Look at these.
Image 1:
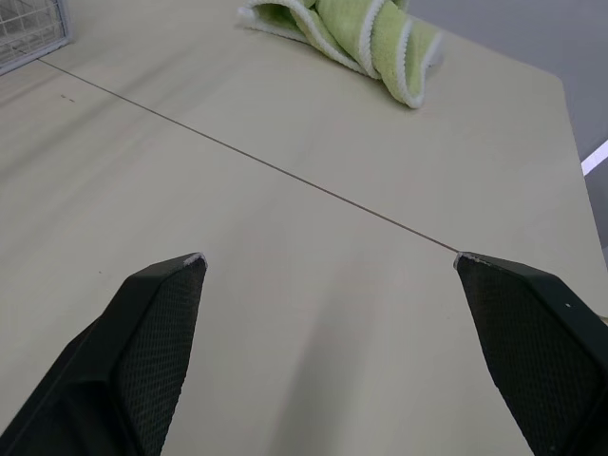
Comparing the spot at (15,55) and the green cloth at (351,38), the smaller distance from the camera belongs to the spot at (15,55).
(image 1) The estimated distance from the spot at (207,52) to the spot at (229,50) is 2.3 cm.
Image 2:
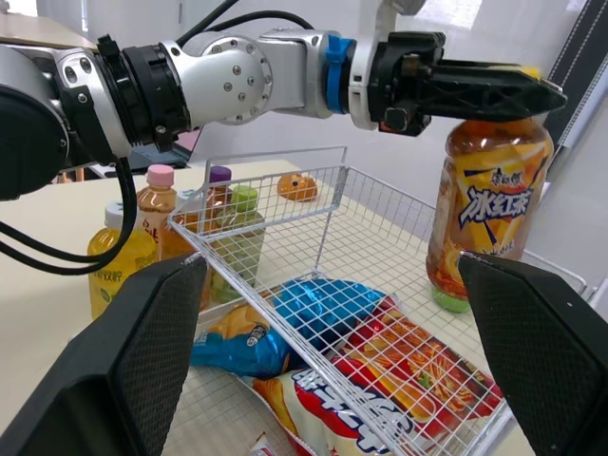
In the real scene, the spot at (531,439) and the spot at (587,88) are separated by 76.2 cm, point to point.
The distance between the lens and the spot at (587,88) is 62.7 cm.
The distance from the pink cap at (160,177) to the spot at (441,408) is 35.0 cm.
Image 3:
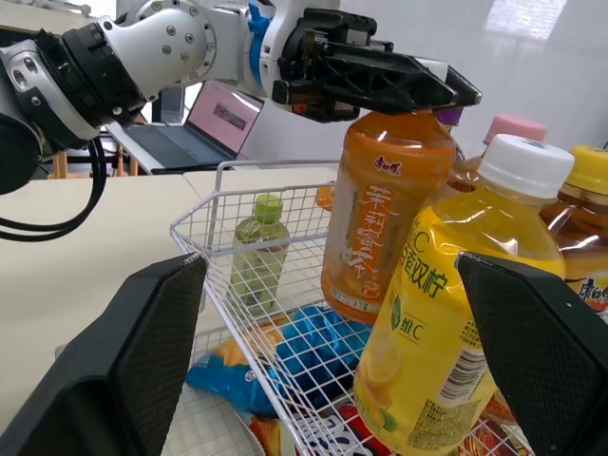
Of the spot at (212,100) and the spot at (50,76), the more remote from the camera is the spot at (212,100).
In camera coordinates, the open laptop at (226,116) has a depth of 112.7 cm.
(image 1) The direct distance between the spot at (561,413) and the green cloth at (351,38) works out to 38.5 cm.
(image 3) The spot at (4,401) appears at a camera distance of 30.6 cm.
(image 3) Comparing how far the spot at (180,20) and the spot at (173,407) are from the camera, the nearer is the spot at (173,407).
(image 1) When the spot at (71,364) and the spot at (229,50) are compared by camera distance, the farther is the spot at (229,50).
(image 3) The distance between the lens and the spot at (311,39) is 19.7 cm.
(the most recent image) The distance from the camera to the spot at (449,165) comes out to 20.0 cm.
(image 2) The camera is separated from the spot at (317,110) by 26.3 cm.
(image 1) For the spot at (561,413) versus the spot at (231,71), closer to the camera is the spot at (561,413).
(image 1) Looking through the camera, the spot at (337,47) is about 39.6 cm away.
